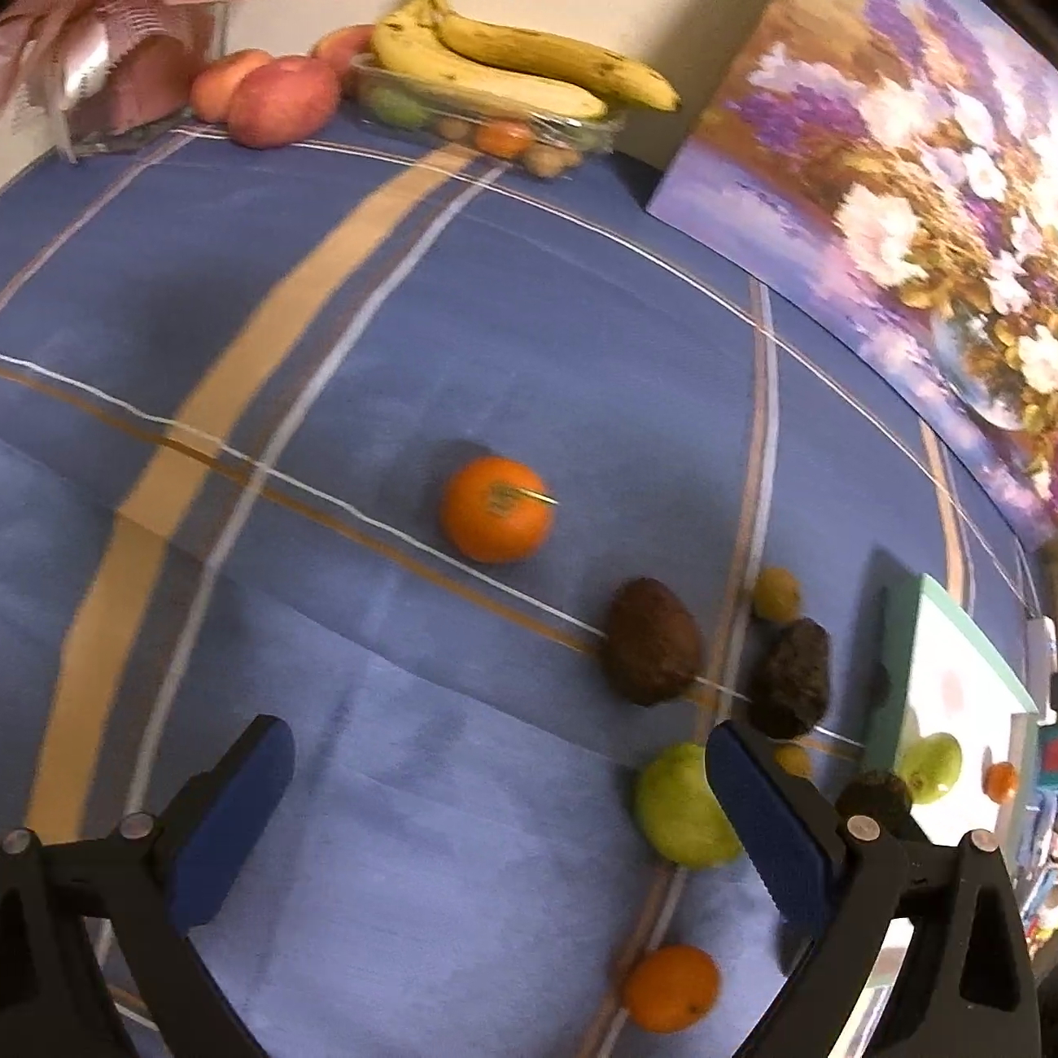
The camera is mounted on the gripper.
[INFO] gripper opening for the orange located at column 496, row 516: 0.035 m
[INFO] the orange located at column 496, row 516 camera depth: 0.153 m
